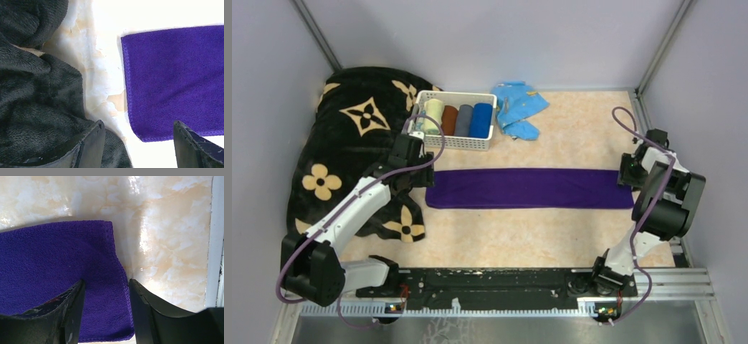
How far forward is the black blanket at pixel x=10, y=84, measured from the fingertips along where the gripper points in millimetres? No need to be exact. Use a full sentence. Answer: Projected onto the approach axis, the distance from the fingertips to the black blanket at pixel x=10, y=84 comes to 28mm.
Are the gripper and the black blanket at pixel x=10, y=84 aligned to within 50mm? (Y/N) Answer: N
